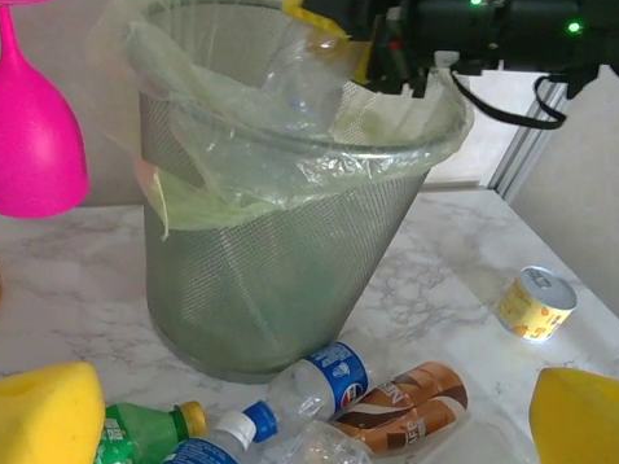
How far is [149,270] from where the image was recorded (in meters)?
0.476

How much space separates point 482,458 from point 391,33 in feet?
1.153

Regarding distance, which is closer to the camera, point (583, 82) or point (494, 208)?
point (583, 82)

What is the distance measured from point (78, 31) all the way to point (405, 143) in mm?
374

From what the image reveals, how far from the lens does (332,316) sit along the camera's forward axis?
0.466 m

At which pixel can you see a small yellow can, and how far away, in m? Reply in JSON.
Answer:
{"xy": [536, 303], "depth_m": 0.597}

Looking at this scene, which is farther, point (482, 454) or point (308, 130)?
point (482, 454)

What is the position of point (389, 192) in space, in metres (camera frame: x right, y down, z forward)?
(0.057, -0.028, 0.361)

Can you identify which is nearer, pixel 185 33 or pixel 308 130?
pixel 308 130

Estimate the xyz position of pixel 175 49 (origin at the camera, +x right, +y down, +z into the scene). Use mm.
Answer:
(-79, -107, 297)

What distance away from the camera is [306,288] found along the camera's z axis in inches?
15.98

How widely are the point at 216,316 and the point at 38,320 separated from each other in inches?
7.66

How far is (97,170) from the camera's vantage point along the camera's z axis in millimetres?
614

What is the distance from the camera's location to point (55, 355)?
0.461m

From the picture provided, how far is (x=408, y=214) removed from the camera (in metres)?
0.777

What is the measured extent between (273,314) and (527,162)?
65.9 centimetres

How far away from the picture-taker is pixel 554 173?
861 mm

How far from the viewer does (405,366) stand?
0.551 metres
